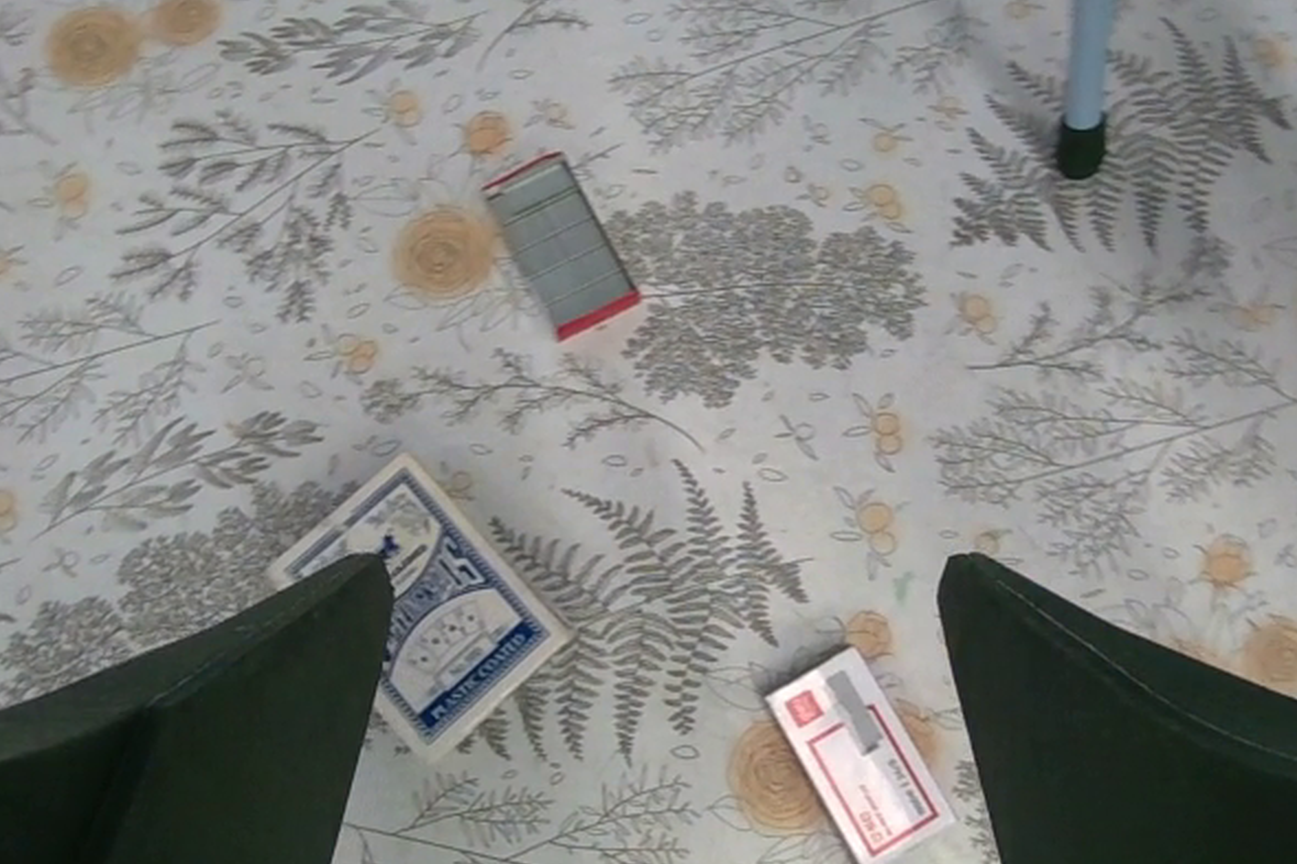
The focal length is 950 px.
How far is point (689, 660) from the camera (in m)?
0.343
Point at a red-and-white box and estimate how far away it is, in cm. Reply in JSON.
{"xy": [878, 790], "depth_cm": 31.9}
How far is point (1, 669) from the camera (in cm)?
34.1
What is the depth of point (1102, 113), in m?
0.361
